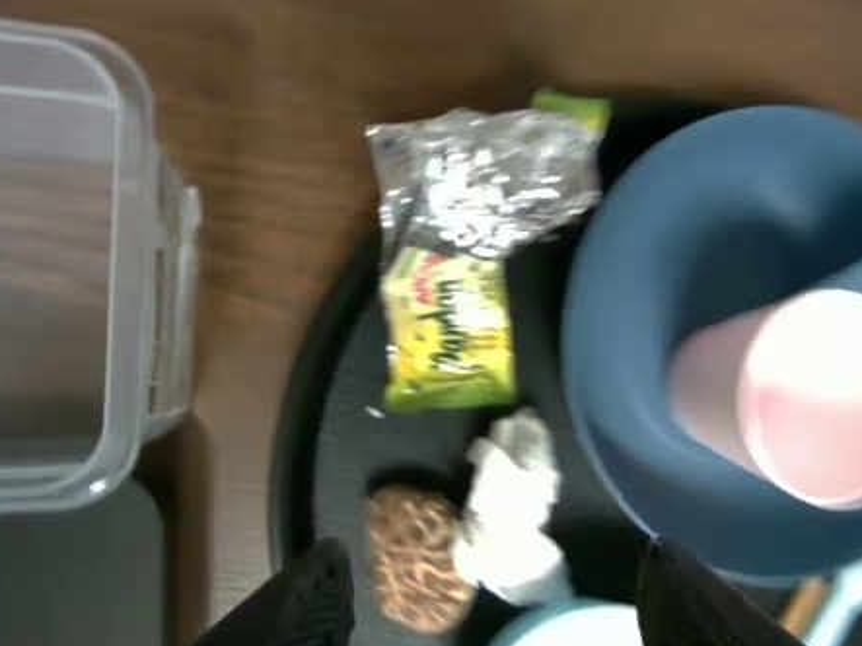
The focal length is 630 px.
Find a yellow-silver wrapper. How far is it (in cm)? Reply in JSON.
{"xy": [454, 251], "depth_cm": 26.3}
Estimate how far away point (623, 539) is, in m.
0.298
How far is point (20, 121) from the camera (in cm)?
22.8
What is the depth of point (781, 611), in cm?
31.2
